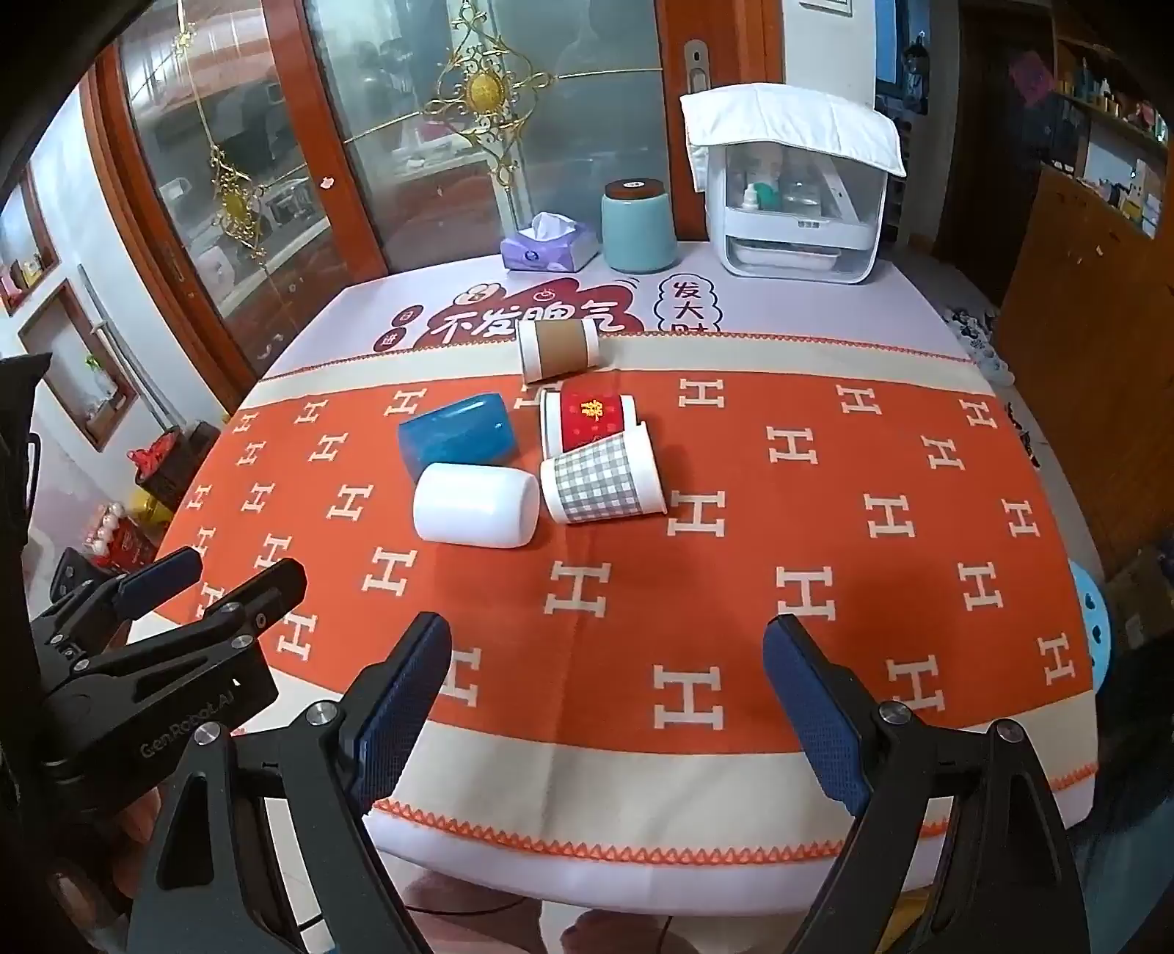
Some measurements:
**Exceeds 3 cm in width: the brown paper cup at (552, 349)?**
Yes

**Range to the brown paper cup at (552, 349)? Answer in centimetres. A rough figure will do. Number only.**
46

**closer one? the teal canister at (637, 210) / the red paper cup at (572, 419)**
red paper cup

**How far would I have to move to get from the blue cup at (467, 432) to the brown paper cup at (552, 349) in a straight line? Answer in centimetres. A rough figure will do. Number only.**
13

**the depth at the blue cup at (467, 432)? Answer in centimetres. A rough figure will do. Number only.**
40

